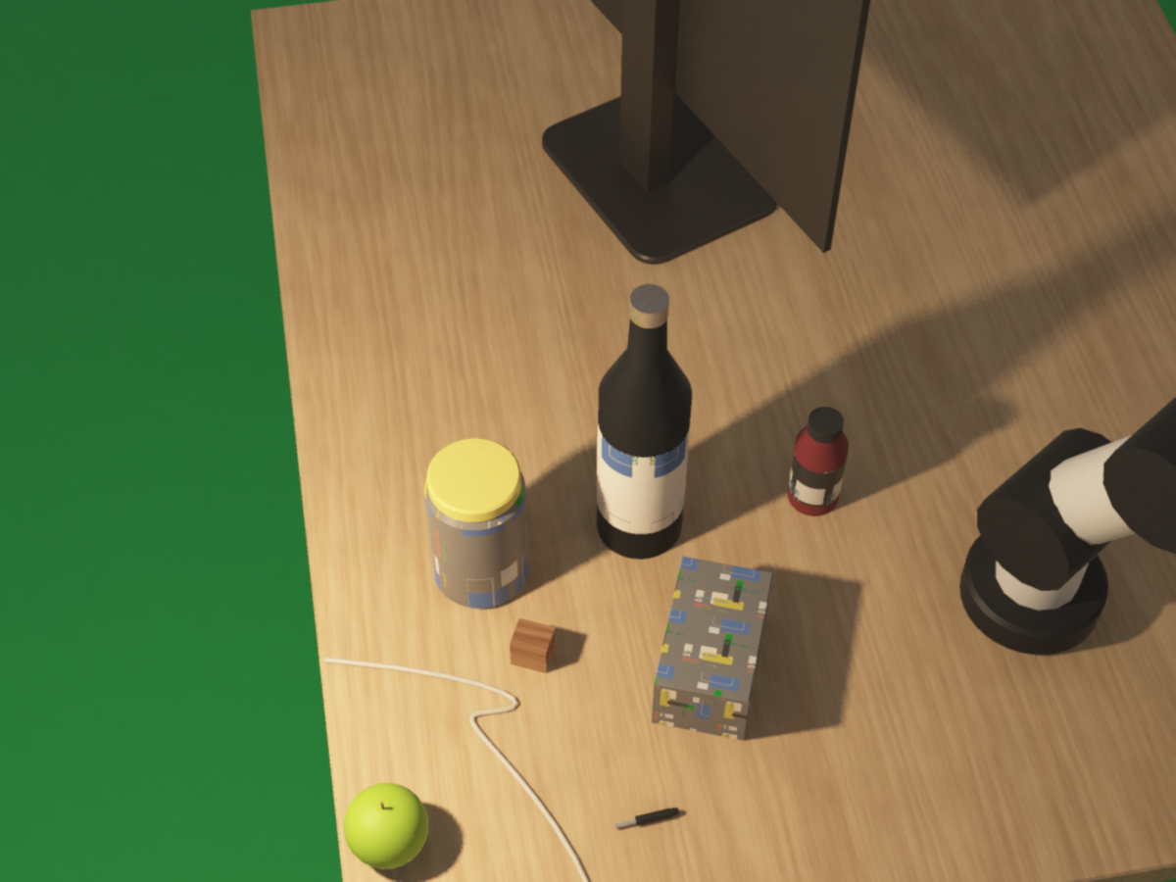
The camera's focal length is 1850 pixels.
the spot at pixel (460,484) z distance from camera: 1.49 meters
the box seen at (711,648) depth from viewpoint: 1.49 meters
distance from the block seen at (532,645) to the box seen at (711,648): 0.15 meters
dist the spot at pixel (716,707) to the monitor seen at (744,94): 0.55 meters
depth of the spot at pixel (4,32): 3.36 meters
depth at the block seen at (532,645): 1.53 meters
estimated depth of the monitor seen at (744,94): 1.66 meters
lens-to-spot at pixel (690,241) distance: 1.83 meters
